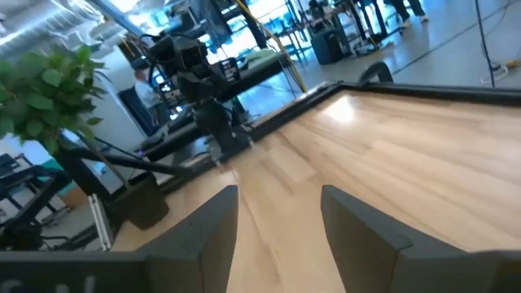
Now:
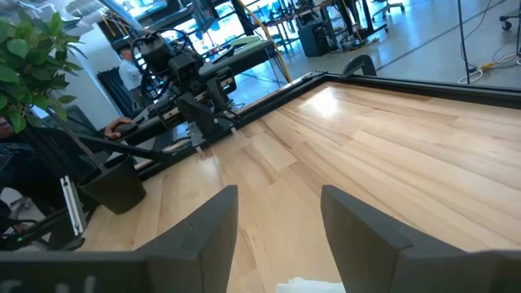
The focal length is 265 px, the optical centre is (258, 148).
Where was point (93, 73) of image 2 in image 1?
[115, 94]
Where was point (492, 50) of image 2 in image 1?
[516, 46]
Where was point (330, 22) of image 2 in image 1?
[343, 29]
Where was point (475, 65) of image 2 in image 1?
[499, 63]
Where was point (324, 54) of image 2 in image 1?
[338, 61]
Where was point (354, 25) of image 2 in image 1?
[367, 30]
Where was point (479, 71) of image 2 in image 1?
[503, 68]
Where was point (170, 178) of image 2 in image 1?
[191, 193]
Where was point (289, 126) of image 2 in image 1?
[307, 137]
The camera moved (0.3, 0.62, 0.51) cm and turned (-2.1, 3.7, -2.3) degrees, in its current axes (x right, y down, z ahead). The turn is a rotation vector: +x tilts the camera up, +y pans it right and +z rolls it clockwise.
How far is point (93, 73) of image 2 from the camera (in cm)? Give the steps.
In image 1: (115, 94)
Lens distortion: small
With the camera's turn undone = (115, 94) rotated by (2.1, -3.7, 2.3) degrees = (93, 75)
Parallax in y = 75 - 73 = 2 px, too small to triangulate
Depth ~ 431.5 cm
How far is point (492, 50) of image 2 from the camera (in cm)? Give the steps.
In image 1: (516, 46)
Lens distortion: small
With the camera's turn undone = (516, 46) rotated by (2.1, -3.7, 2.3) degrees = (492, 51)
Parallax in y = 51 - 50 = 1 px, too small to triangulate
Depth ~ 231.5 cm
